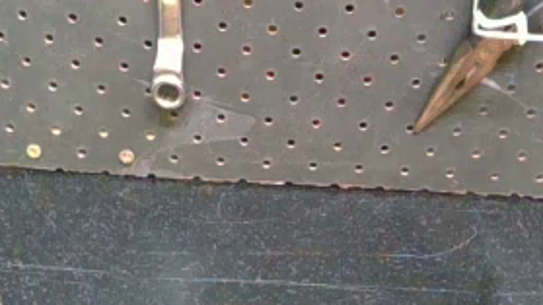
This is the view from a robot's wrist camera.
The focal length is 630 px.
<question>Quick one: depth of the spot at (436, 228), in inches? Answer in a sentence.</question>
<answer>From the lens, the spot at (436, 228) is about 13.3 in away.</answer>
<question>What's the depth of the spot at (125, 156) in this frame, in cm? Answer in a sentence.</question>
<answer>The z-distance from the camera to the spot at (125, 156) is 35.9 cm.</answer>
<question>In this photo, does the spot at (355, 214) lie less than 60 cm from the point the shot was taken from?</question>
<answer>Yes.</answer>
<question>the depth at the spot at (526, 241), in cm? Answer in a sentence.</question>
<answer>The camera is separated from the spot at (526, 241) by 33.1 cm.</answer>
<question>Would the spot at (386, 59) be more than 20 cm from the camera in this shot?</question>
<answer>Yes.</answer>
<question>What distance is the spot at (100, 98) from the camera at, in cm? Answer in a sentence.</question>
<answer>The spot at (100, 98) has a depth from the camera of 34.4 cm.</answer>
